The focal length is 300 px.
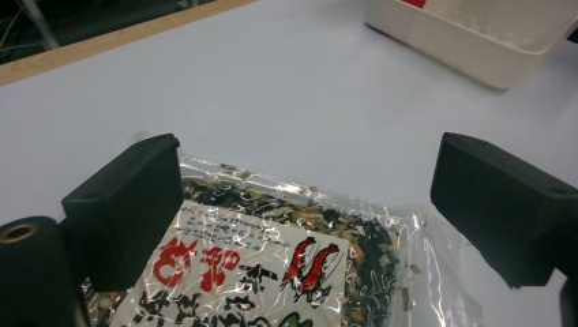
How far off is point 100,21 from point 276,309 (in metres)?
2.019

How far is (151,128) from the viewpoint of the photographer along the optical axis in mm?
262

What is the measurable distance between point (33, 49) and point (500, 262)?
6.299ft

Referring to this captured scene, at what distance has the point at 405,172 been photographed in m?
0.252

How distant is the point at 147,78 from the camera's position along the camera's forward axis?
12.15 inches

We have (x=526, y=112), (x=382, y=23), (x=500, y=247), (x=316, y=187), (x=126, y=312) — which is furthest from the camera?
(x=382, y=23)

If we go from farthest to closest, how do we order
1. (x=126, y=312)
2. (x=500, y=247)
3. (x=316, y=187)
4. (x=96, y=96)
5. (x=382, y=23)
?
(x=382, y=23) → (x=96, y=96) → (x=316, y=187) → (x=126, y=312) → (x=500, y=247)

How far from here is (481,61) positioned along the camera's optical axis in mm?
327

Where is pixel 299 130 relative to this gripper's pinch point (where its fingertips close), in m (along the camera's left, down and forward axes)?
(-0.005, -0.027, 0.168)

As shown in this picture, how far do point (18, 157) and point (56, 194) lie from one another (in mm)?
56

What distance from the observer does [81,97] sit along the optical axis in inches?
11.11

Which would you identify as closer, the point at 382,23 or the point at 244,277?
the point at 244,277

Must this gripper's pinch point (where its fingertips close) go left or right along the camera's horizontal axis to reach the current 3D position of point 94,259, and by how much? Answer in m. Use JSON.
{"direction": "left", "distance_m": 0.047}

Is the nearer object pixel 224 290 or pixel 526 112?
pixel 224 290

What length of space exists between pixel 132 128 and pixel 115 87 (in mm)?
67

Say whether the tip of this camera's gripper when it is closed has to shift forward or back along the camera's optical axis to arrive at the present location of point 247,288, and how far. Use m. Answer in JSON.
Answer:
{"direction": "forward", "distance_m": 0.061}

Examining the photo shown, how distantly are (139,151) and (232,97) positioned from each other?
0.229m

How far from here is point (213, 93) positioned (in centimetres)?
30.2

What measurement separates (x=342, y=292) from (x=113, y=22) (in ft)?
6.536

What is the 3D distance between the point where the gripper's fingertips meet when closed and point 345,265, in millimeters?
107

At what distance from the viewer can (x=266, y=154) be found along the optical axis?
0.252 meters

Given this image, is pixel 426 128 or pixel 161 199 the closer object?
pixel 161 199

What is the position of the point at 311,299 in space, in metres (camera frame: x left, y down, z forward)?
(-0.013, 0.077, 0.169)

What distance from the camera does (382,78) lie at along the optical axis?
13.45 inches

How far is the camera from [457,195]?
8.5 centimetres

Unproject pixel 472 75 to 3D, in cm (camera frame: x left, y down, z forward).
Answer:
(-21.5, -10.4, 34.5)

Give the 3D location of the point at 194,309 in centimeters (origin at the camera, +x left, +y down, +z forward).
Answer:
(5.1, 7.9, 16.0)
